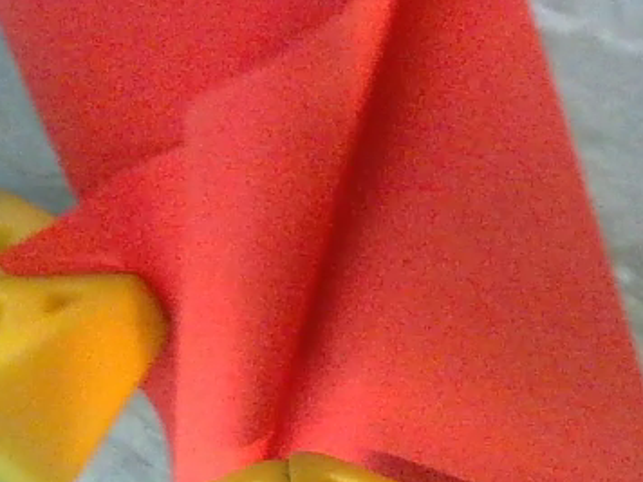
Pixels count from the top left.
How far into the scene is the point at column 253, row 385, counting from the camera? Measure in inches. 3.9 inches.
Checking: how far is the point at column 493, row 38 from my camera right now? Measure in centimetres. 6.6 centimetres.
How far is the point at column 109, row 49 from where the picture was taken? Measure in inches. 4.4 inches.
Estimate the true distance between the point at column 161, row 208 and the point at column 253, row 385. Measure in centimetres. 3.1 centimetres.
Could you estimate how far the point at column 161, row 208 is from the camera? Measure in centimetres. 10.8 centimetres.
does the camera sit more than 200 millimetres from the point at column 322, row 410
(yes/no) No.
